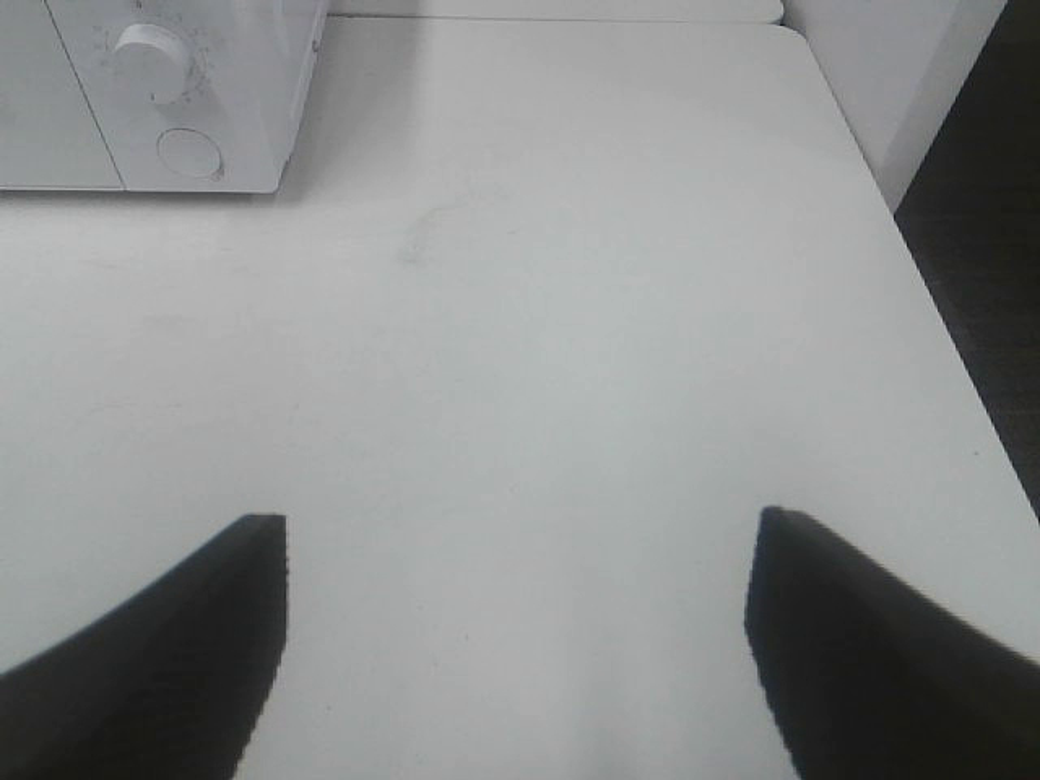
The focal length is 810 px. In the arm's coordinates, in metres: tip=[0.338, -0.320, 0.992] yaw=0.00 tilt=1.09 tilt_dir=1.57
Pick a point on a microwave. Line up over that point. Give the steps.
Microwave: at (147, 96)
Spot straight below the gripper: below the picture
Offset right in the picture ≈ -0.186 m
Offset up in the picture ≈ 0.329 m
Picture right, in the arm's axes = (cos(yaw), sin(yaw)) = (cos(0.00), sin(0.00)) = (1.000, 0.000)
Picture up, in the arm's axes = (-sin(yaw), cos(yaw)) = (0.000, 1.000)
Move = offset right × picture right + offset up × picture up = -0.186 × (1.000, 0.000) + 0.329 × (0.000, 1.000) = (-0.186, 0.329) m
Target = tip + move = (0.338, -0.320) + (-0.186, 0.329) = (0.152, 0.009) m
Length of the move = √((-0.186)² + 0.329²) = 0.378 m
Already lined up (within 0.02 m)? 0.378 ≥ 0.02, so no
